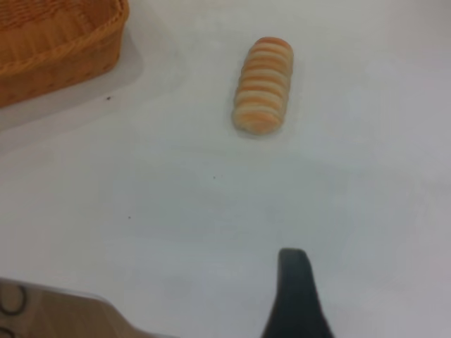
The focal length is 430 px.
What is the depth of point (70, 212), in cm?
47.0
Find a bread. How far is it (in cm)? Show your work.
Location: (265, 80)
Edge pixels: (239, 81), (289, 90)
Size in the image = √((289 − 239)² + (90 − 81)²) = 51 px
Physical size ≈ 6.1 cm
Depth = focal length × physical size ÷ size in the image = 430 × 6.1 ÷ 51 = 51.4 cm
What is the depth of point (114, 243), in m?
0.451
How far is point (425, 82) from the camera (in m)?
0.566
